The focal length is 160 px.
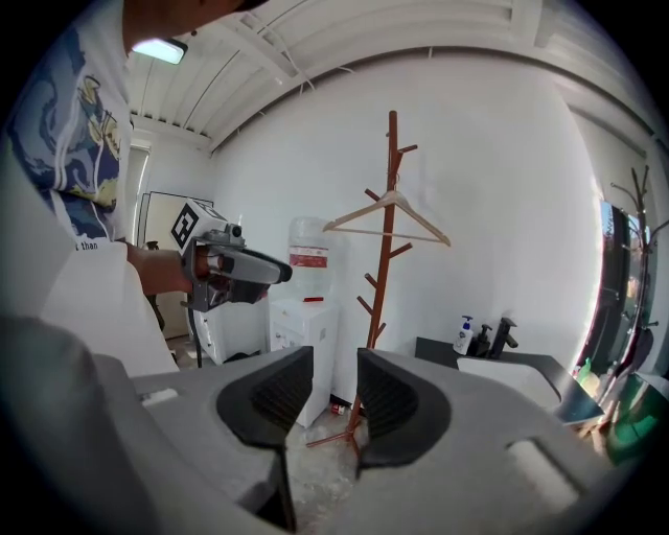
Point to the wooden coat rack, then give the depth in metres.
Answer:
(378, 282), 0.528 metres

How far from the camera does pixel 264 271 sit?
0.609 ft

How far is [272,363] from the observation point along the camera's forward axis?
7.8 centimetres

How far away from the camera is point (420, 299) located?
72.7 cm

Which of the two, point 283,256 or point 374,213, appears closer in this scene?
point 374,213

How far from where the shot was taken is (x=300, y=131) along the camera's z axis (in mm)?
1062

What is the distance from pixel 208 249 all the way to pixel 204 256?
0.013 m

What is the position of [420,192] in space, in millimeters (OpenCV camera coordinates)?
(430, -373, 698)

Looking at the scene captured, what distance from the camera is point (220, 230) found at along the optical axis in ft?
0.658

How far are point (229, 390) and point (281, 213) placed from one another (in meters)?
1.270

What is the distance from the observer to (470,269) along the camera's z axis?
605mm

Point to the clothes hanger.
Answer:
(361,211)

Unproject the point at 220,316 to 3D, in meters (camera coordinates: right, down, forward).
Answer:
(-0.841, 0.361, 0.972)

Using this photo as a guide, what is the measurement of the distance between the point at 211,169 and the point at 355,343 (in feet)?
10.860

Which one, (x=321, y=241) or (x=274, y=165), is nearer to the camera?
(x=321, y=241)

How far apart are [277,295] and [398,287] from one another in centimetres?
92.2

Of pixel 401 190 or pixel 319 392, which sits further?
pixel 319 392

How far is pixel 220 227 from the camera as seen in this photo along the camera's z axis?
7.89 inches

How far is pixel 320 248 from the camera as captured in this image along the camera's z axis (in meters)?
0.773
